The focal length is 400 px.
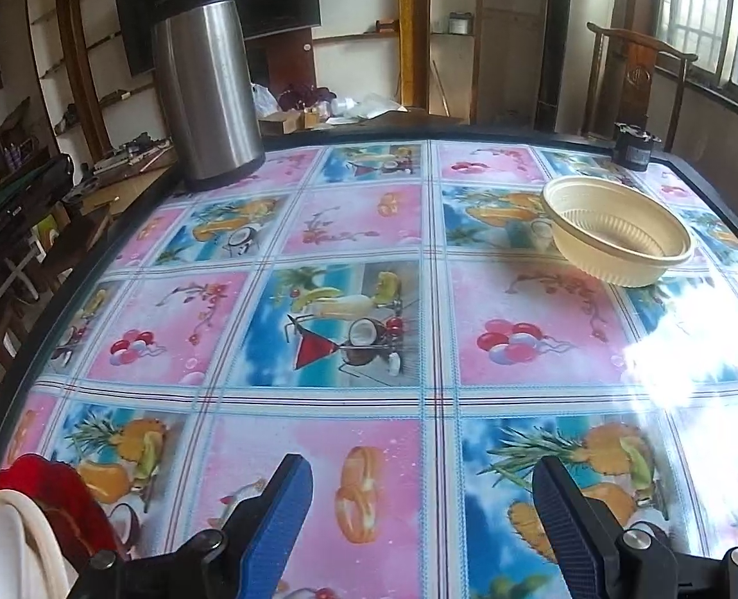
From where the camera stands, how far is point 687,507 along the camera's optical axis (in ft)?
0.463

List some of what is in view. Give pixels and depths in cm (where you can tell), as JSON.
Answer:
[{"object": "tall steel thermos", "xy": [206, 80], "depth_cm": 41.8}, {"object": "wooden chair", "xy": [635, 76], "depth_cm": 109.9}, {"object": "red scalloped plate", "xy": [70, 503]}, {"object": "cream ribbed bowl", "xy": [619, 238]}]

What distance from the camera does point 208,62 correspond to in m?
0.403

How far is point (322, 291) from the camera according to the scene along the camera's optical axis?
0.991 feet

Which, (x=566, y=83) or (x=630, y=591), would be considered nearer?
(x=630, y=591)

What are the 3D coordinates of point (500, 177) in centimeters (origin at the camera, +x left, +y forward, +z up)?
(-14.9, 43.5, 14.8)

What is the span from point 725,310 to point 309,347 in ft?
1.156

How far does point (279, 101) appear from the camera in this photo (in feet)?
6.757

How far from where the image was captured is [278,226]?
0.388m

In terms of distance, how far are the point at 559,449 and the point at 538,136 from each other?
20.12 inches

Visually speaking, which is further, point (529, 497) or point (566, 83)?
point (566, 83)

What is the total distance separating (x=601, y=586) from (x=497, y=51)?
2.346 meters

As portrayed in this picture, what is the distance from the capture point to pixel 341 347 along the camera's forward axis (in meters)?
0.258

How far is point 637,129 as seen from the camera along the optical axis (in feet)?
1.509

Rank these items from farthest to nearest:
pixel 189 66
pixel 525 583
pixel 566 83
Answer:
1. pixel 566 83
2. pixel 189 66
3. pixel 525 583

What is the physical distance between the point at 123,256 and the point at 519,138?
55.5 cm

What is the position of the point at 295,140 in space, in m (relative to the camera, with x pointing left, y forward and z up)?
(0.124, 0.601, 0.260)

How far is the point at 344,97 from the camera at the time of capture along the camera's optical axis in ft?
7.025
